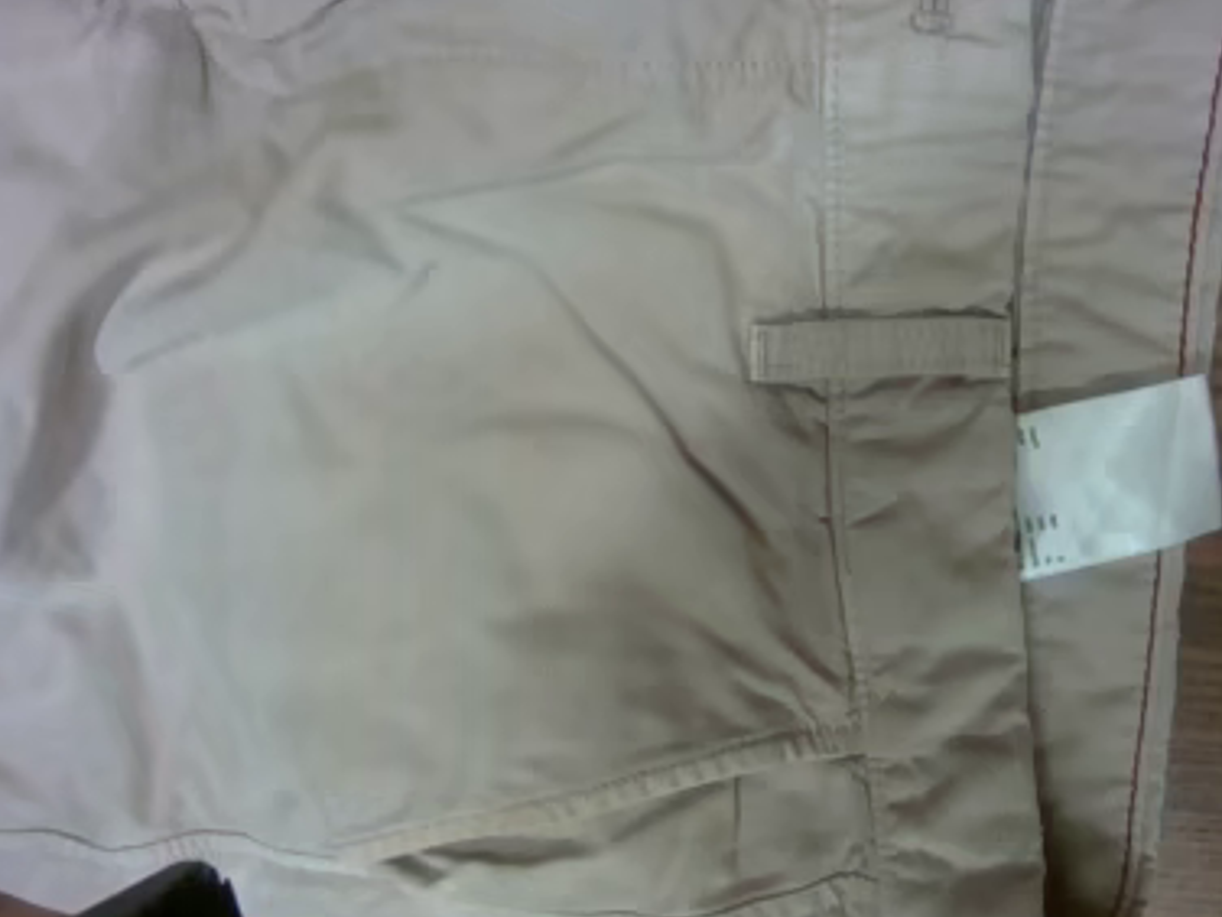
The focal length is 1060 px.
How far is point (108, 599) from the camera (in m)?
0.30
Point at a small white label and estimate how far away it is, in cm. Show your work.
Pixel: (1119, 495)
Opposite edges: (1018, 498), (1218, 454)
Size in the image = sqrt((1218 - 1018)^2 + (498 - 454)^2) = 205 px
Actual size: about 4.3 cm
Distance = focal length * actual size / size in the image = 1060 * 4.3 / 205 = 22.2 cm
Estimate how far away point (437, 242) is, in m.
0.25
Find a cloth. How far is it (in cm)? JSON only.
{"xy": [385, 343], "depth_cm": 26.4}
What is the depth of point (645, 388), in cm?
25.2
